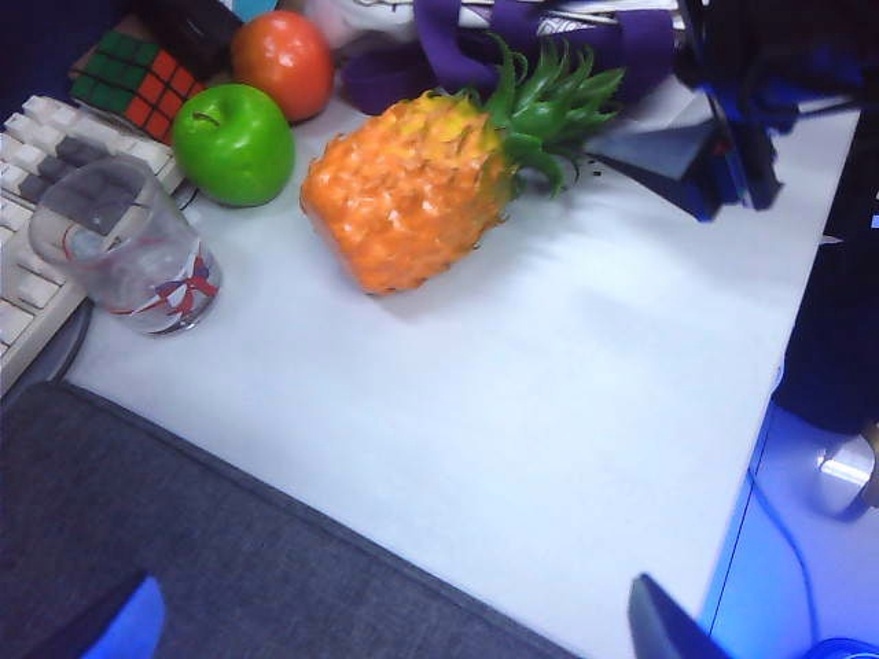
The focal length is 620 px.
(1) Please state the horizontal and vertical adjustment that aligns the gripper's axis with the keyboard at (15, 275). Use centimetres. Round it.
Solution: Move the gripper 28 centimetres left and 9 centimetres down.
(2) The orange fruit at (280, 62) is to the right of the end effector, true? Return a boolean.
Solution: false
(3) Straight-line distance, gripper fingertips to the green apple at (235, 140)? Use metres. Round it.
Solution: Roughly 0.38 metres.
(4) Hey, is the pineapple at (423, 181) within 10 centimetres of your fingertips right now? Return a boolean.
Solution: false
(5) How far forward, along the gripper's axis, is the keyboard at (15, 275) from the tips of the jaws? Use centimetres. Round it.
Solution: Estimated 30 centimetres.
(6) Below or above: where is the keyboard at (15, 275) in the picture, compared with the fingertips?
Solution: The keyboard at (15, 275) appears above the fingertips in the picture.
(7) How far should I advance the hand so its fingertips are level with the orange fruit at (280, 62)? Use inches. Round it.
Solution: Close to 16 inches.
